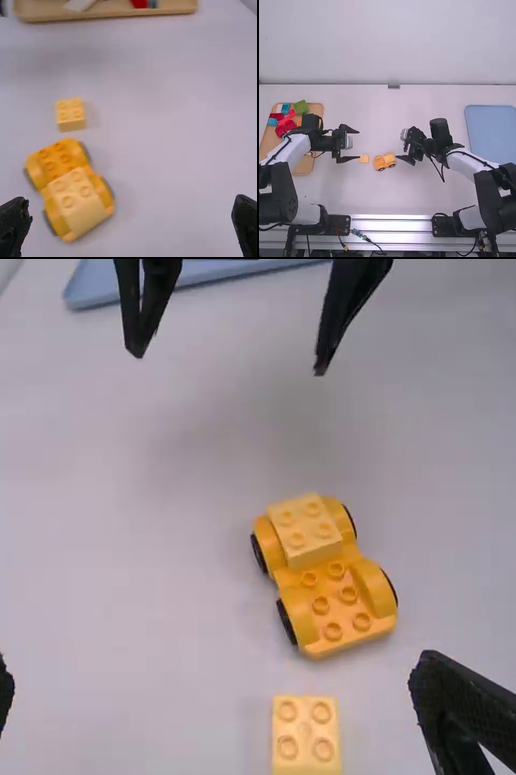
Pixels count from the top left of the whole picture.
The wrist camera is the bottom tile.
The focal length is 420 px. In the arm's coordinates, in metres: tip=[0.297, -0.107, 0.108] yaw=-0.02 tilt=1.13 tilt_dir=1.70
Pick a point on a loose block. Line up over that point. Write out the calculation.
Loose block: pixel (307, 734)
Where the gripper would land: (296, 755)
Offset right in the image ≈ 0.007 m
Offset up in the image ≈ 0.009 m
Image right, in the arm's axes = (cos(yaw), sin(yaw)) = (cos(-0.02), sin(-0.02)) = (1.000, -0.020)
Image up, in the arm's axes = (-sin(yaw), cos(yaw)) = (0.020, 1.000)
Move = offset right × image right + offset up × image up = 0.007 × (1.000, -0.020) + 0.009 × (0.020, 1.000) = (0.007, 0.009) m
New position = tip + move = (0.297, -0.107) + (0.007, 0.009) = (0.304, -0.098) m
Length of the move = √(0.007² + 0.009²) = 0.011 m
Lined up to begin with (within 0.02 m)? 0.011 < 0.02, so yes
